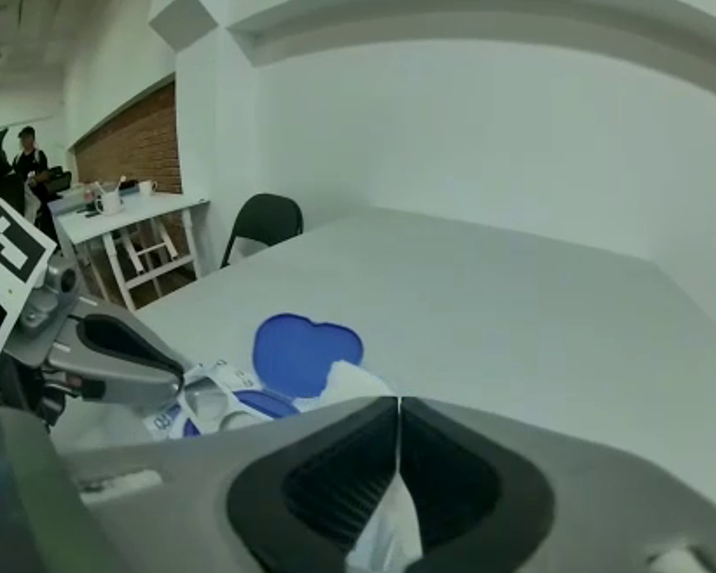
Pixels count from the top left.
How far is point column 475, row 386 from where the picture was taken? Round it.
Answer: The depth is 0.25 m.
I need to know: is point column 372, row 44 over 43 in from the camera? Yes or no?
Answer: No
